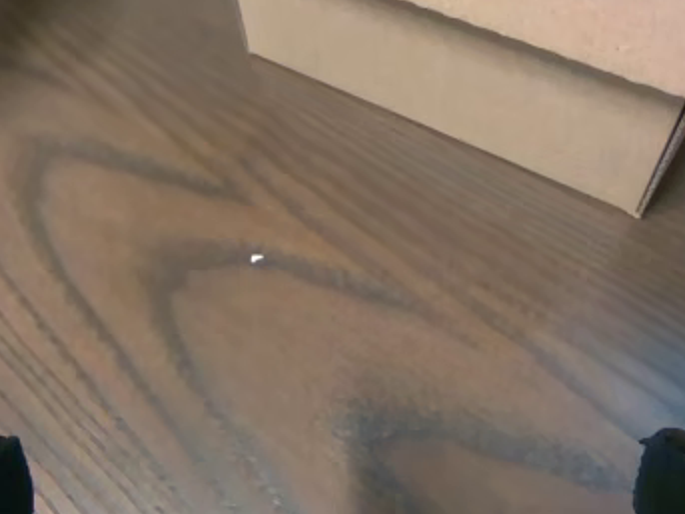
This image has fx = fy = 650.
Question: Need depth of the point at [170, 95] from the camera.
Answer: 30.1 centimeters.

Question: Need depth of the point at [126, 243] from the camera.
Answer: 25.6 centimeters.

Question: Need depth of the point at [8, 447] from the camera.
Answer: 9.2 centimeters.

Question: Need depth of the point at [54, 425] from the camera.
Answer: 21.6 centimeters.

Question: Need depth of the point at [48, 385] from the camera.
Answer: 22.4 centimeters.

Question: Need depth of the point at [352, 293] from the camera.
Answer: 23.4 centimeters.

